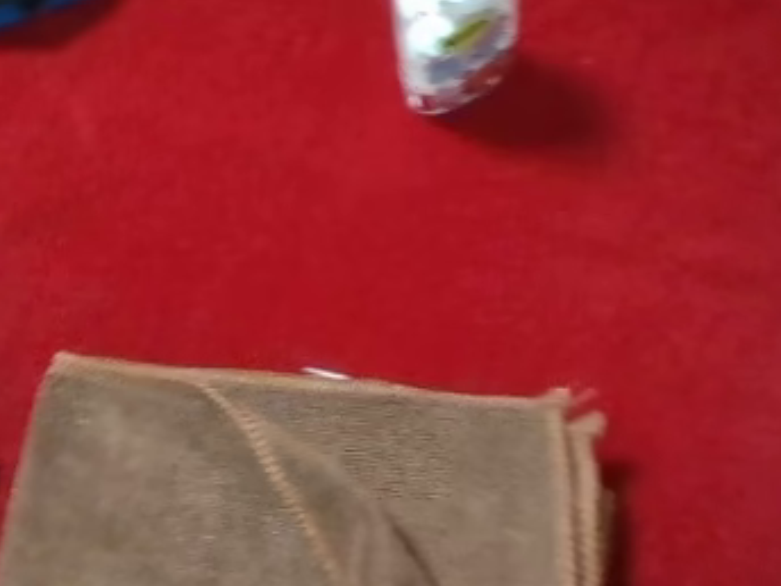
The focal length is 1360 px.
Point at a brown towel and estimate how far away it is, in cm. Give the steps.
Pixel: (382, 548)
Edges: (6, 520), (602, 567)
Size in the image = √((602 − 6)² + (567 − 520)²) = 598 px
Actual size ≈ 17.6 cm
Depth = focal length × actual size / size in the image = 1360 × 17.6 / 598 = 40.0 cm
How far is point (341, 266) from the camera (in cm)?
46.0
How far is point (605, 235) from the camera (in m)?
0.457
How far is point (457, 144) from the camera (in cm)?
47.6
